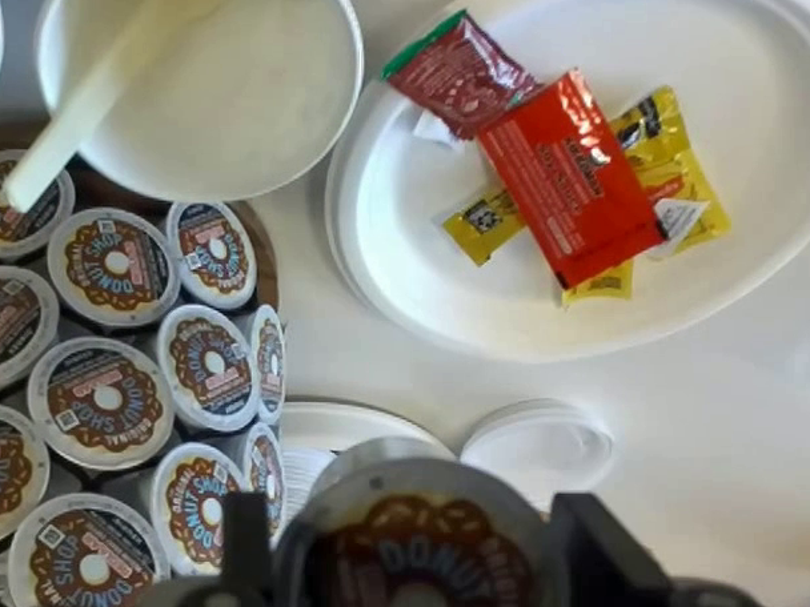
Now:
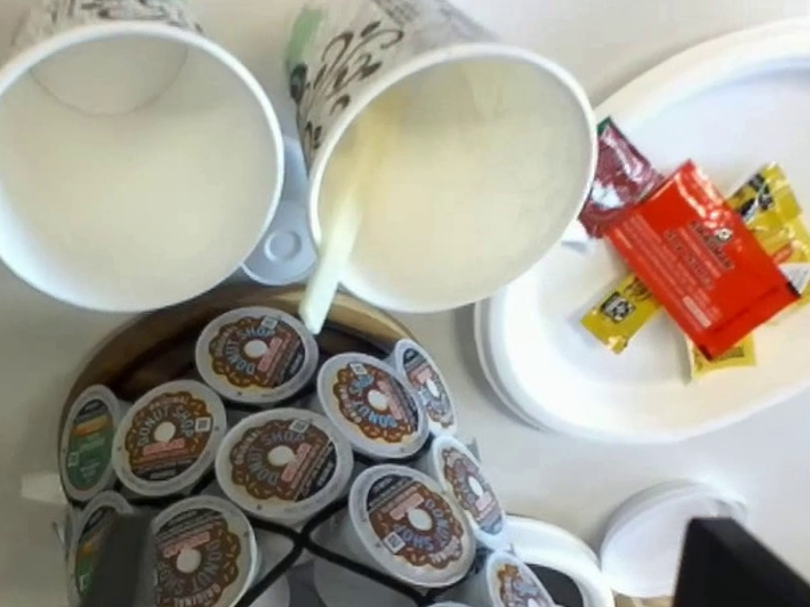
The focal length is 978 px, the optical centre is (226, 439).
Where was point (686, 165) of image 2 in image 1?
[569, 76]
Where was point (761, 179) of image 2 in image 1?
[651, 103]
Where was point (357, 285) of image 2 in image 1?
[101, 158]
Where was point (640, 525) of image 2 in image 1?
[502, 436]
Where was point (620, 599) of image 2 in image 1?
hidden
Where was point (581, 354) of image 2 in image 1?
[445, 259]
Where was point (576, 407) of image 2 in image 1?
[433, 313]
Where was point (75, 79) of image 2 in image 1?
out of view
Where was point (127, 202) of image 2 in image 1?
out of view
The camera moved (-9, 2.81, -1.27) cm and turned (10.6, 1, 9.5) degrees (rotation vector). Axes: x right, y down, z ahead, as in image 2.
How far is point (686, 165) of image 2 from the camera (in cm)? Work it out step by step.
Same point in image 1: (569, 76)
Lens distortion: small
Without the rotation = (569, 76) rotated by (-10.6, -1, -9.5) degrees = (486, 225)
Disparity in x = 486 - 686 = -200 px
Pixels from centre = 486 - 226 = 260 px
Depth = (focal length * move right - pixels from centre * move ahead) / disparity = (978 * (-9) - 260 * (-1.27)) / (-200) = (-8802 - (-330.2)) / (-200) = -8471.8 / (-200) = 42.4 cm
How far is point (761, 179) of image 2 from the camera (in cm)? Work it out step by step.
Same point in image 1: (651, 103)
Lens distortion: small
Without the rotation = (651, 103) rotated by (-10.6, -1, -9.5) degrees = (567, 237)
Disparity in x = 567 - 761 = -194 px
Pixels from centre = 567 - 226 = 341 px
Depth = (focal length * move right - pixels from centre * move ahead) / disparity = (978 * (-9) - 341 * (-1.27)) / (-194) = (-8802 - (-433.07)) / (-194) = -8368.93 / (-194) = 43.1 cm
